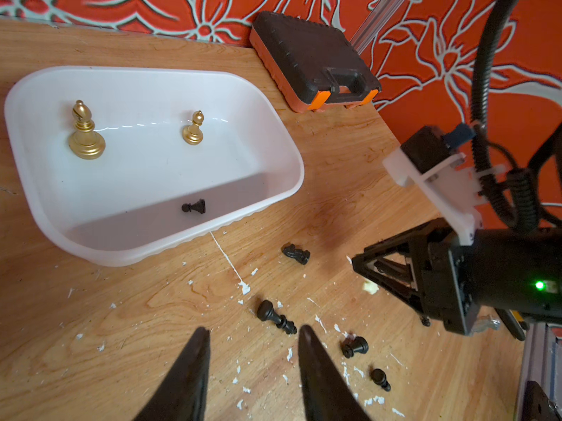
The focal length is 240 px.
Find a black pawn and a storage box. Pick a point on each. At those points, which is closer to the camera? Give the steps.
Black pawn: at (195, 208), depth ≈ 25.3 cm
Storage box: at (291, 160), depth ≈ 28.3 cm
Comparison: 25.3 < 28.3
Closer: black pawn
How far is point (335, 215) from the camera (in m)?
0.363
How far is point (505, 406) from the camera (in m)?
0.347
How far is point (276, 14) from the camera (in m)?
0.452
